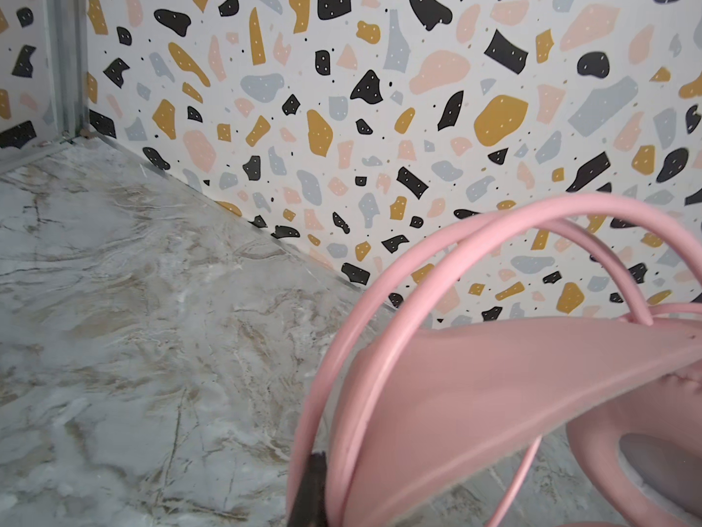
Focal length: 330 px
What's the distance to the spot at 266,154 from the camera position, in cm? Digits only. 54.4
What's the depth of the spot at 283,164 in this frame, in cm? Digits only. 54.8
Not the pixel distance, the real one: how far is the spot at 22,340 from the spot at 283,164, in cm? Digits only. 38.6
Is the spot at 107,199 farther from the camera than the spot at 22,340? Yes.
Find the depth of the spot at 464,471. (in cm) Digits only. 6.2
